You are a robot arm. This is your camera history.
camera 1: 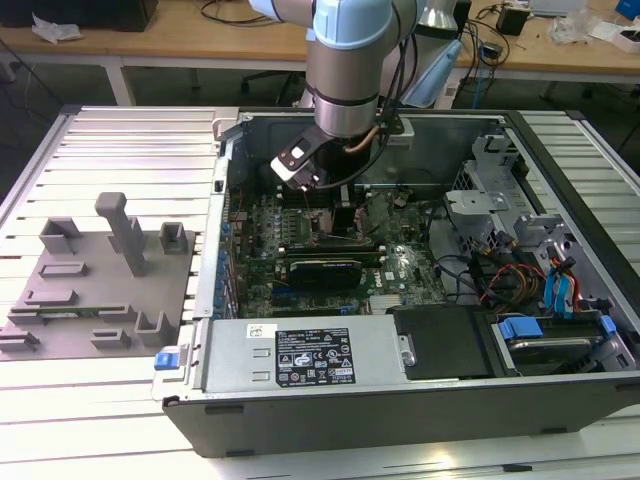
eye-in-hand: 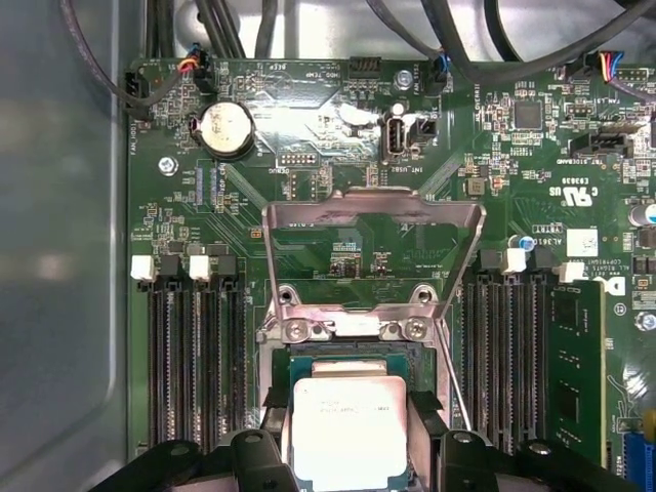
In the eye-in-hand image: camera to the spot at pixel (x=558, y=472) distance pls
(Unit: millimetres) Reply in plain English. 92mm.
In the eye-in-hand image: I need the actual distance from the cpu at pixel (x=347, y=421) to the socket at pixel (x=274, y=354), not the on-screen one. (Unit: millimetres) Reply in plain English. Somewhere around 41mm.
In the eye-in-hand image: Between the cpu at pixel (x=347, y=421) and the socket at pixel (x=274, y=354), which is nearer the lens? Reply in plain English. Should be the cpu.
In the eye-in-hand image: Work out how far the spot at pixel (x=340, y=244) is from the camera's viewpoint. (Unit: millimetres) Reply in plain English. 165mm, roughly.
